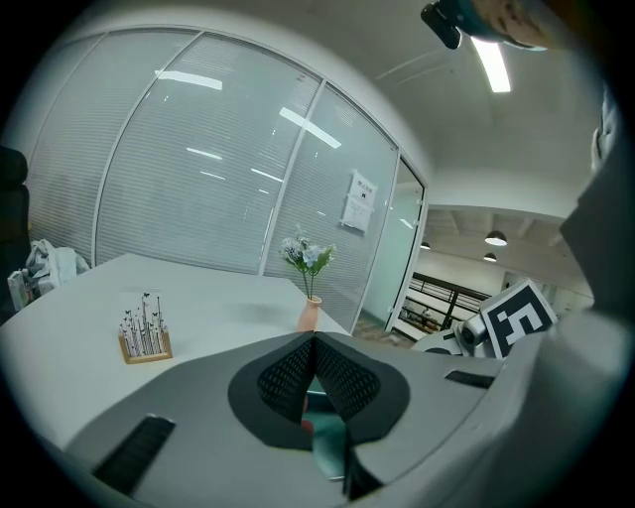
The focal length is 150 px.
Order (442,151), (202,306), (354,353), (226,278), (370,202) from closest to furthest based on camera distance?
(354,353) < (202,306) < (226,278) < (370,202) < (442,151)

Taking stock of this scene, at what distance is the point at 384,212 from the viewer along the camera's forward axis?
1483mm

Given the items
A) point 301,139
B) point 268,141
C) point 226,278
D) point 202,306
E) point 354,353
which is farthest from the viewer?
point 301,139

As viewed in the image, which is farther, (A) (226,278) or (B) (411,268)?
(B) (411,268)

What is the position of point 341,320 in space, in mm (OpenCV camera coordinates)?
(254, 695, 1455)

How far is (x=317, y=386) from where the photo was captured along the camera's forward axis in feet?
0.647

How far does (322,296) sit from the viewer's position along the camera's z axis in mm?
1256

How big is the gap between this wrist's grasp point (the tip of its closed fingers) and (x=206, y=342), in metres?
0.360

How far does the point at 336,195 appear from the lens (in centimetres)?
113.5

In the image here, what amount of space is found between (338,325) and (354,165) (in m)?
1.246

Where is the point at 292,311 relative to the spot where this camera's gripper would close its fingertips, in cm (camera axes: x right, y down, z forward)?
(-11.0, 18.1, 47.2)

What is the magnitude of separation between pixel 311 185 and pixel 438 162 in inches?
104.09

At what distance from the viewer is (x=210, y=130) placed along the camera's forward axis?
601mm

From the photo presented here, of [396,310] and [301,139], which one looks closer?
[301,139]

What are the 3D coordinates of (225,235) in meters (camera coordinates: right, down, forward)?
(-0.529, -0.105, 0.783)

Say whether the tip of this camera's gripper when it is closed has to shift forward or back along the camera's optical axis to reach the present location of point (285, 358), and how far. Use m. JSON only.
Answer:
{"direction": "back", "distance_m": 0.045}

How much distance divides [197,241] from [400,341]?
8.380ft

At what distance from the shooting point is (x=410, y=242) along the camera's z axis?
2.032 meters

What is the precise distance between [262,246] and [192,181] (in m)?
0.559

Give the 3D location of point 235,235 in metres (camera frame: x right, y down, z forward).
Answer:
(-0.479, -0.107, 0.813)

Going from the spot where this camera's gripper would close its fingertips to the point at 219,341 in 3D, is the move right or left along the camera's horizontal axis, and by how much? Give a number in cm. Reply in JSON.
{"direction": "left", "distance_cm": 25.0}

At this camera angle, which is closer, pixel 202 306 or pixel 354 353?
pixel 354 353

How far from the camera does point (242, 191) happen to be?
2.570 feet

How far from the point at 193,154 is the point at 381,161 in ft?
5.222

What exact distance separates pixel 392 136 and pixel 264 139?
1.435 meters

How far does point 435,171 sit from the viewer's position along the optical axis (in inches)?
78.90

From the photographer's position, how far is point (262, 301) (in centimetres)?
59.1
